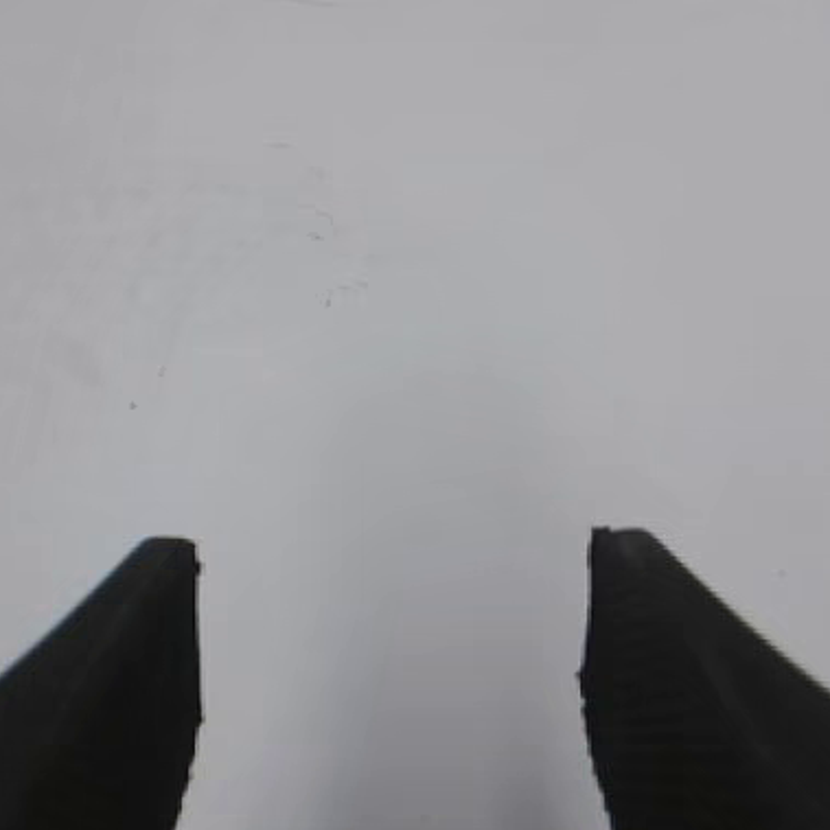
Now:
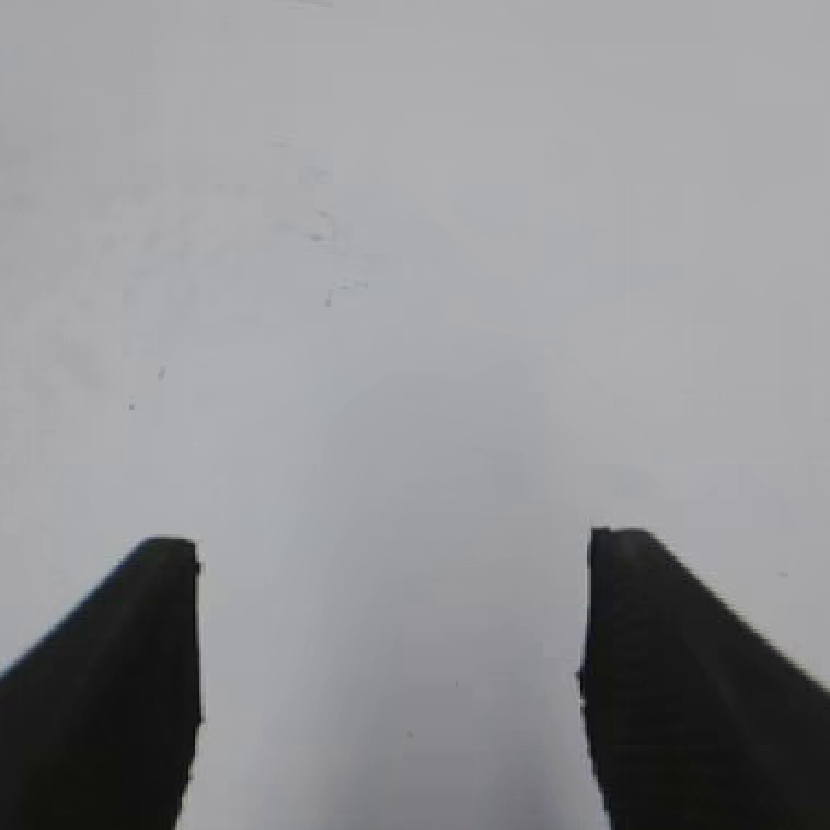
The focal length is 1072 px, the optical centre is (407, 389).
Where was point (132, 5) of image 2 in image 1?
[133, 6]
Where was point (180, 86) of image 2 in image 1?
[181, 87]
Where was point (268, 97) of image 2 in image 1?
[268, 98]
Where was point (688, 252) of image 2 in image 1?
[688, 254]
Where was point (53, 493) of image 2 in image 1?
[54, 493]
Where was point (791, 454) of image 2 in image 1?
[790, 455]
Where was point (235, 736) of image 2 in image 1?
[235, 736]
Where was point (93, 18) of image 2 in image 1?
[94, 19]
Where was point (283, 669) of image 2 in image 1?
[283, 668]
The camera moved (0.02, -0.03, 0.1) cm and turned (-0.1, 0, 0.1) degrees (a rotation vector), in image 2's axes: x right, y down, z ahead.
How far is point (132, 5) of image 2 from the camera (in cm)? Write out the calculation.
Same point in image 1: (133, 6)
Lens distortion: small
Corrected for the turn = (133, 6) rotated by (0.1, 0, -0.1) degrees = (132, 4)
Shift in y = 4 - 5 = -1 px, too small to triangulate
Depth: about 57.9 cm
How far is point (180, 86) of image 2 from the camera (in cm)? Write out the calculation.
Same point in image 1: (181, 87)
Lens distortion: small
Corrected for the turn = (181, 87) rotated by (0.1, 0, -0.1) degrees = (180, 85)
Shift in y = 85 - 86 = -1 px, too small to triangulate
Depth: about 54.0 cm
